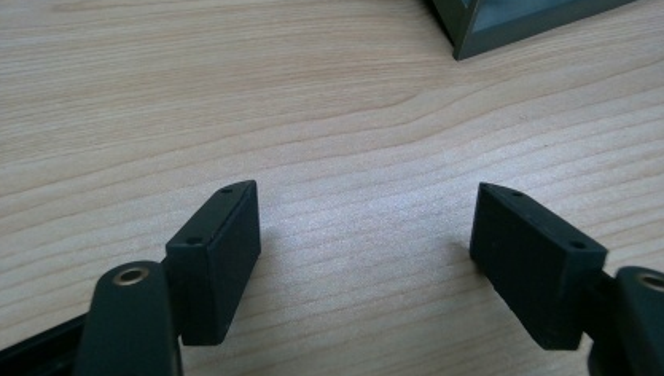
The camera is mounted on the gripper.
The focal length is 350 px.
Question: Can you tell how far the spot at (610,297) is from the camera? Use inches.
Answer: 2.4in

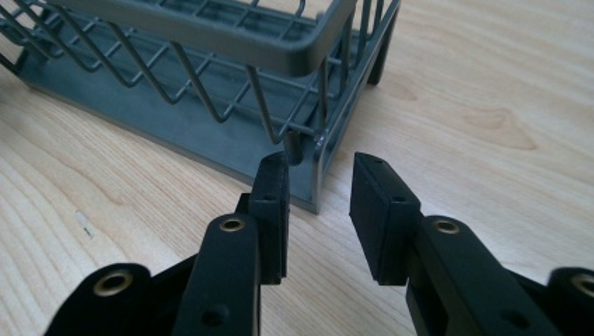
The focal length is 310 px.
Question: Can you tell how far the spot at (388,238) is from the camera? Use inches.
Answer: 3.1in

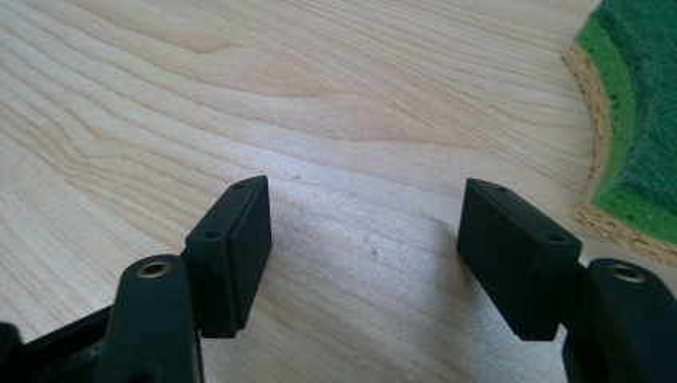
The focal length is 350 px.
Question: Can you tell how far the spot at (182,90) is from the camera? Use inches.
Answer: 5.4in

